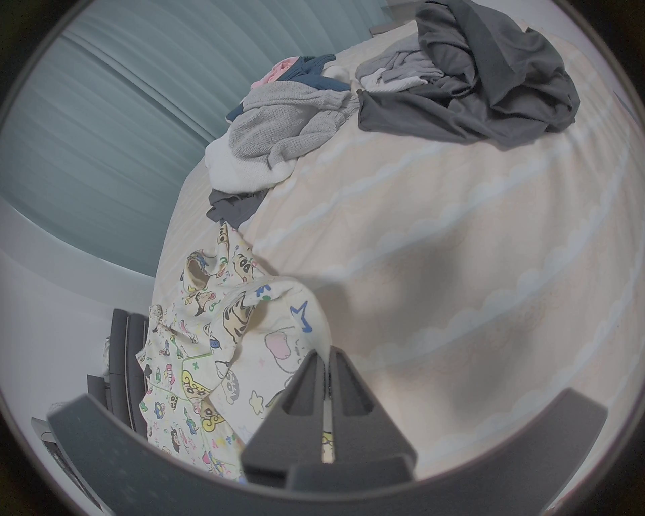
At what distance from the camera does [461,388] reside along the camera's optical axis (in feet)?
0.244

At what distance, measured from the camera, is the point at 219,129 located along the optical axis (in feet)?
2.845

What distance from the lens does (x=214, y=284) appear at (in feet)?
0.618

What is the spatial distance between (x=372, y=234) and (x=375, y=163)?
0.087 m

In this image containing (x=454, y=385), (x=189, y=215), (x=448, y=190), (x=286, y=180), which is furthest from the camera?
(x=189, y=215)

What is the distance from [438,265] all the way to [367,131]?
7.56 inches

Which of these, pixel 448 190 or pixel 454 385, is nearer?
pixel 454 385

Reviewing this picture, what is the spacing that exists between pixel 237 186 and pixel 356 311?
235 millimetres

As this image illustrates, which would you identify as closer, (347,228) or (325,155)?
(347,228)

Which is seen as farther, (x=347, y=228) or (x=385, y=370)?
(x=347, y=228)

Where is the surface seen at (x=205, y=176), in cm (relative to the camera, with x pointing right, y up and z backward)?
(-46.0, 32.1, -56.3)

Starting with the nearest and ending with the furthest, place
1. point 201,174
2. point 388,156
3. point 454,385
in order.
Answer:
1. point 454,385
2. point 388,156
3. point 201,174

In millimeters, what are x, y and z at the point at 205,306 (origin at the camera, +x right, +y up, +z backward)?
(-137, -56, -176)

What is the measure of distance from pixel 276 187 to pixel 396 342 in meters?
0.241

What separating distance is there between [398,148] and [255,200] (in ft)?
0.685

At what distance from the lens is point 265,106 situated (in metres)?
0.199

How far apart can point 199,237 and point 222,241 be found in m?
0.198

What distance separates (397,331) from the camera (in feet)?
0.357

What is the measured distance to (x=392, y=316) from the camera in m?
0.114

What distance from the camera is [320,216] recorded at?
18.0 cm

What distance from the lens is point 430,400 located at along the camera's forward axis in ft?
0.263

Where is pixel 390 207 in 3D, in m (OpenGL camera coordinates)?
(0.060, 0.045, -0.144)

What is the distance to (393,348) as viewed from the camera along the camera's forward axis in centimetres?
10.5
